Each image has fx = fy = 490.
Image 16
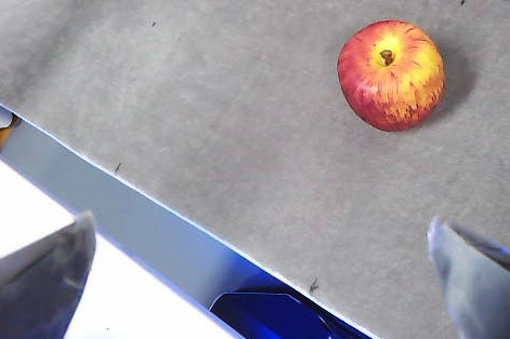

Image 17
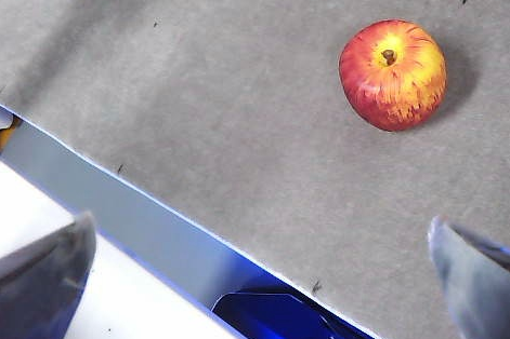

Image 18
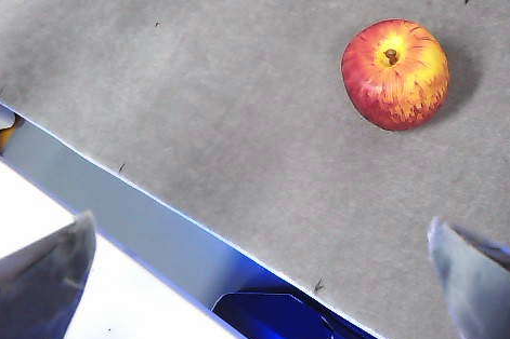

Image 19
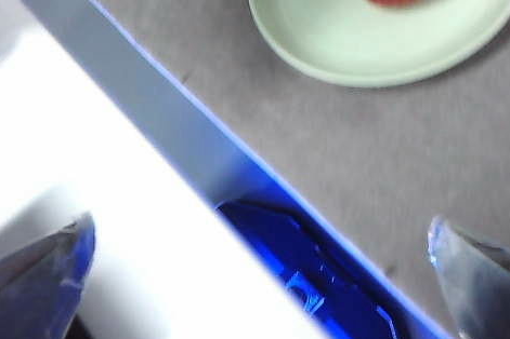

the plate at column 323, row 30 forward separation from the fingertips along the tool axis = 26 centimetres
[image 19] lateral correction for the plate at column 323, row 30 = right
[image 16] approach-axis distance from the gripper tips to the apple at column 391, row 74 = 19 centimetres
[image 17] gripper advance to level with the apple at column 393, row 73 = 19 centimetres
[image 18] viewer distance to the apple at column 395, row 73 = 31 centimetres
